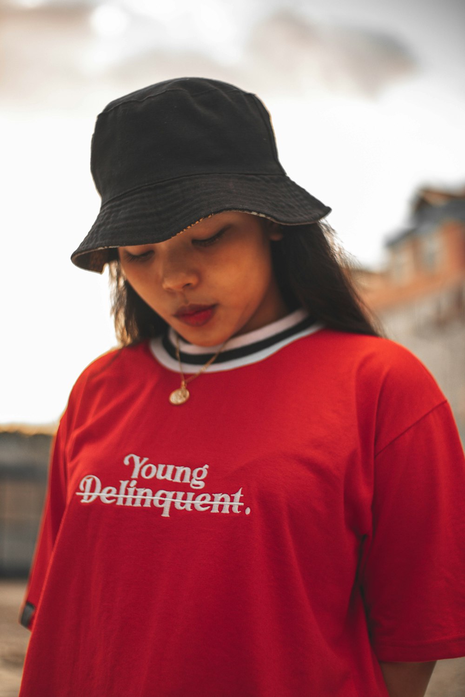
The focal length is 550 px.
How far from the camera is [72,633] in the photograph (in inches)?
38.5

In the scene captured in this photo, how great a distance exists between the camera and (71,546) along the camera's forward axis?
1.00m

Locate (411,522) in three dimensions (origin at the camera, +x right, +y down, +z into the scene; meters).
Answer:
(0.29, 0.29, 0.90)

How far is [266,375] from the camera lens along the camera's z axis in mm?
1034

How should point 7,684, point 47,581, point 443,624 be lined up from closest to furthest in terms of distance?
point 443,624
point 47,581
point 7,684

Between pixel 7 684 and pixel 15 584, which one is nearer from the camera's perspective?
pixel 7 684

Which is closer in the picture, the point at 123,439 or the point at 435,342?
the point at 123,439

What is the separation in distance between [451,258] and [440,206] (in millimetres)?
1542

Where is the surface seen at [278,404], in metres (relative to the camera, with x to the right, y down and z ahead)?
(0.08, 0.10, 0.98)

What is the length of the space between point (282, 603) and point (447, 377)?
9.66 ft

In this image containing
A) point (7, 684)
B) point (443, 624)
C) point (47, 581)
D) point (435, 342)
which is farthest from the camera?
point (435, 342)

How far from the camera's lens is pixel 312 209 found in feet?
3.34

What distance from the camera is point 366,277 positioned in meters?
1.54

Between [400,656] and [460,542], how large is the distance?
21 cm

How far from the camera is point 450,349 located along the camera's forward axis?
371cm

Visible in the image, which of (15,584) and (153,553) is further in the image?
(15,584)

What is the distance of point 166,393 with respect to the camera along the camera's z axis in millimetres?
1097

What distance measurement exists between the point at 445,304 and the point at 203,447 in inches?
140

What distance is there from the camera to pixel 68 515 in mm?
1016

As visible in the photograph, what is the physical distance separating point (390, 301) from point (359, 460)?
4.25 meters

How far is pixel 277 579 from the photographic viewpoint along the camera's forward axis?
0.86m

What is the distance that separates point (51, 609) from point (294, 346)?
670 millimetres

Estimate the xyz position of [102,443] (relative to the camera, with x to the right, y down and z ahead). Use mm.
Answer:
(-253, 185, 1070)
